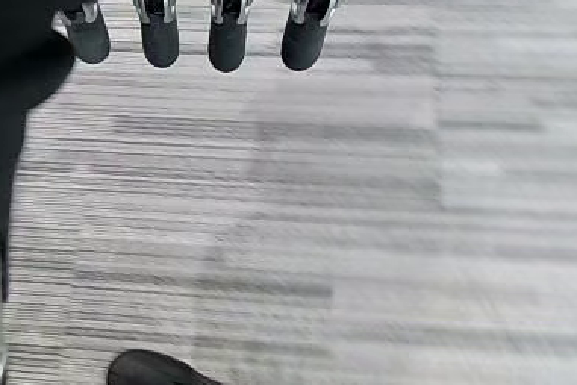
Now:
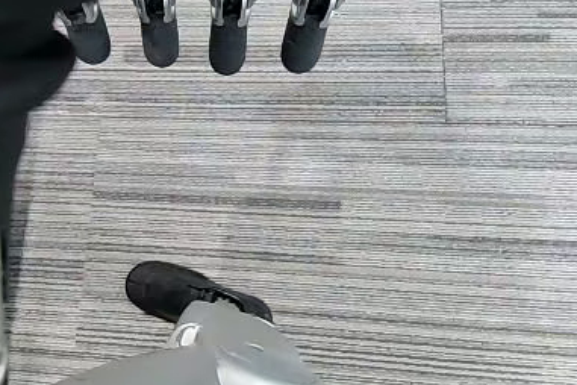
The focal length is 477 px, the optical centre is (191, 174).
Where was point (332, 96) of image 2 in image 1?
[325, 178]
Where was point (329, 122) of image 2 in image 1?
[321, 204]
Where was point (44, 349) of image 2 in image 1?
out of view
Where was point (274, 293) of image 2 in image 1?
out of view
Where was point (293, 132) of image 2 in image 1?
[284, 214]
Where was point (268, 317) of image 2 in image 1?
out of view
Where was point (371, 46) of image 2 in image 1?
[365, 127]
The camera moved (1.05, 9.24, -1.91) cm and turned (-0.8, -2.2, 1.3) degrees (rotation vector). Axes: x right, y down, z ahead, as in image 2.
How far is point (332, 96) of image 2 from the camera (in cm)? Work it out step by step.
In image 1: (325, 178)
Lens distortion: small
Without the rotation = (325, 178) rotated by (0.8, 2.2, -1.3) degrees = (345, 168)
Shift in y = 168 - 96 = 72 px
Pixels from centre = 168 - 174 = -6 px
Depth = (focal length * move down - pixels from centre * move ahead) / shift = (477 * 9.24 - (-6) * (-1.91)) / 72 = (4407.48 - 11.46) / 72 = 4396.02 / 72 = 61.1 cm
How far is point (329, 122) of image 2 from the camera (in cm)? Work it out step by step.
In image 1: (321, 204)
Lens distortion: small
Without the rotation = (321, 204) rotated by (0.8, 2.2, -1.3) degrees = (341, 194)
Shift in y = 194 - 122 = 72 px
Pixels from centre = 194 - 174 = 20 px
Depth = (focal length * move down - pixels from centre * move ahead) / shift = (477 * 9.24 - 20 * (-1.91)) / 72 = (4407.48 - (-38.2)) / 72 = 4445.68 / 72 = 61.7 cm
